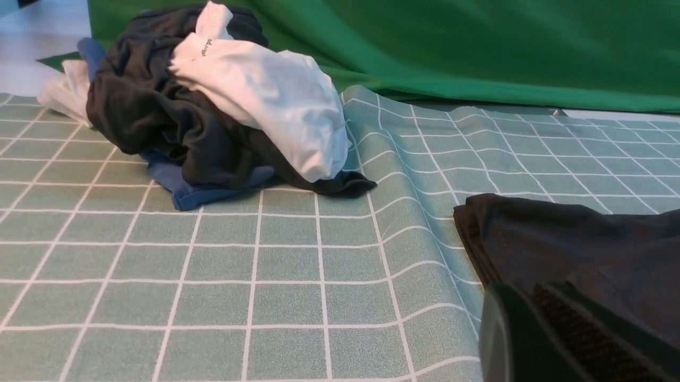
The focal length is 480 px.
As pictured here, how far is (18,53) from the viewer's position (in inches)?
24.87

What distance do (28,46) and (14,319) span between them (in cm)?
51.8

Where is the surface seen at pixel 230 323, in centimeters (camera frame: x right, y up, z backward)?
(-6.8, -7.7, -29.4)

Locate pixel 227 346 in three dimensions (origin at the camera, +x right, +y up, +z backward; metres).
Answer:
(-0.067, -0.087, -0.279)

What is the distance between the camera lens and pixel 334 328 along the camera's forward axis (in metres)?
0.30

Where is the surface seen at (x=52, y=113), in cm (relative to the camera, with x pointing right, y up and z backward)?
(-30.1, 8.7, -50.2)

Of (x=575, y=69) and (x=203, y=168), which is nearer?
(x=203, y=168)

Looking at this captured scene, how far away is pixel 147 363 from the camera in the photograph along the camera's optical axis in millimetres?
265

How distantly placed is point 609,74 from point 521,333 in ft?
2.19

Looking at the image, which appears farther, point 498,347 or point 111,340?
point 111,340

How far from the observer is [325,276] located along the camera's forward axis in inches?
13.21

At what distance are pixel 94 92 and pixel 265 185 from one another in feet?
0.51

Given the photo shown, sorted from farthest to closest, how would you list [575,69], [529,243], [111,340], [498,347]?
1. [575,69]
2. [529,243]
3. [111,340]
4. [498,347]

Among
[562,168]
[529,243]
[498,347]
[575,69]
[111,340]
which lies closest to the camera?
[498,347]

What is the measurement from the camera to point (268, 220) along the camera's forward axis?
383 mm

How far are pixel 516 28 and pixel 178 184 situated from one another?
0.46 meters

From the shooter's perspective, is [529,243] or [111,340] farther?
[529,243]

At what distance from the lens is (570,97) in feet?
2.11

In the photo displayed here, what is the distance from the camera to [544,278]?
340 mm

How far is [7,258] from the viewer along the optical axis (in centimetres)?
32.2

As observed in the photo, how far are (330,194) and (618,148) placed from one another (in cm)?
35.8

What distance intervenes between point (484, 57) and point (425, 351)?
45.9cm

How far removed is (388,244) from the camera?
14.29 inches
